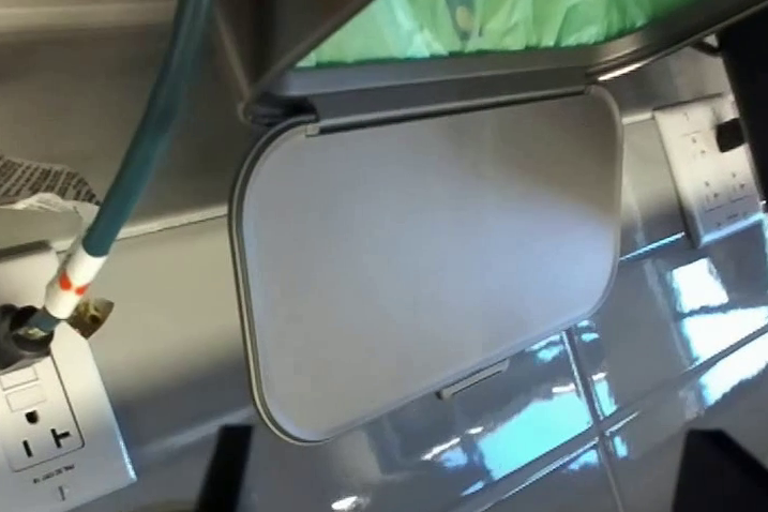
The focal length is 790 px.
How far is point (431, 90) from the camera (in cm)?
29.2
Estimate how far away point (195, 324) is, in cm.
39.3
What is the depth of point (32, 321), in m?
0.28
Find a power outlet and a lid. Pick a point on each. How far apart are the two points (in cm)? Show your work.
Power outlet: at (27, 421), depth: about 33.7 cm
Lid: at (426, 228), depth: about 30.3 cm
Difference across the image: about 18.3 cm
Depth difference = 33.7 - 30.3 = 3.4 cm
Total distance = sqrt(difference across the image^2 + depth difference^2) = sqrt(18.3^2 + 3.4^2) = 18.6 cm
